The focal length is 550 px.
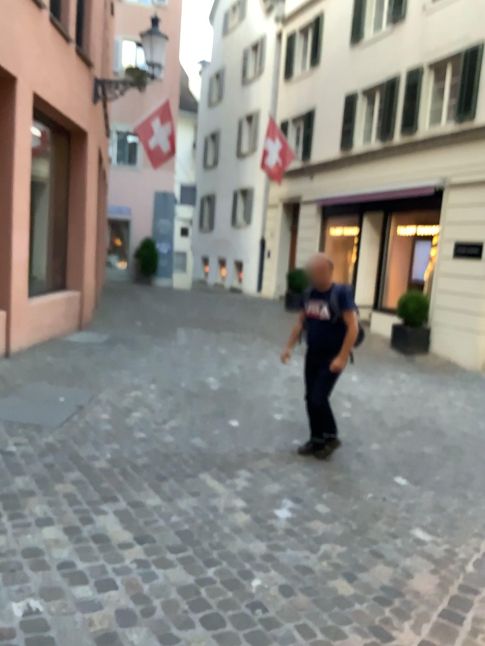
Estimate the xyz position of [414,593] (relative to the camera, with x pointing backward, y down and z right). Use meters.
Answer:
(-2.58, 1.31, 0.81)

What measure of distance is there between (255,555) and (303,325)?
204cm

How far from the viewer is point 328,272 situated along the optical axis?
4.28m

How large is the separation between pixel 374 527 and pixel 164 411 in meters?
2.20

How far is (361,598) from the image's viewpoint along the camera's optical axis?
2.45 metres

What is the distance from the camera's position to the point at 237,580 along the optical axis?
2434 millimetres

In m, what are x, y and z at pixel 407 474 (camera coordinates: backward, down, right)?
(-4.48, 1.30, 1.35)

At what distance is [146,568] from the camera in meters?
2.41

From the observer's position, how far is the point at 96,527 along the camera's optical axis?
8.85 ft

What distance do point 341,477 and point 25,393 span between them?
2.66 meters

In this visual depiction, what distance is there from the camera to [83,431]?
4062 mm

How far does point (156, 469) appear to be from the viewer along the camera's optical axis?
3.61 metres

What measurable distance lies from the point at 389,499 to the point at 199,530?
1569 millimetres

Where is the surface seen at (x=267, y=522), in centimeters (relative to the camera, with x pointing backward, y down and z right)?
(-308, 116, 15)

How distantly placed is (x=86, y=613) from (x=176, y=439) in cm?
223

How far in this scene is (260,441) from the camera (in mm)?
4395

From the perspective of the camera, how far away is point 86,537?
259cm
